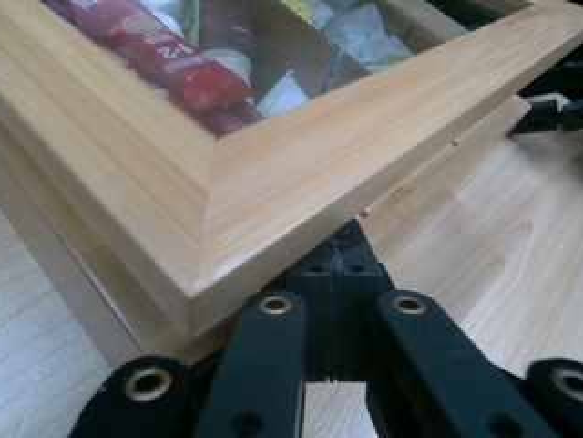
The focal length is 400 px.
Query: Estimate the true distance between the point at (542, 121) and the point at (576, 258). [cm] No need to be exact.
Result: 12
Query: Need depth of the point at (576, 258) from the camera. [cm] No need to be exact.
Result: 27
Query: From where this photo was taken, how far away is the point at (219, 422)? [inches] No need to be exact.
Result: 2
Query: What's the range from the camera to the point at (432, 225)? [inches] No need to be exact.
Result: 10
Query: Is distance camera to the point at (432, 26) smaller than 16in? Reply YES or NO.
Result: YES.
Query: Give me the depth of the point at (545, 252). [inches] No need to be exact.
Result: 10
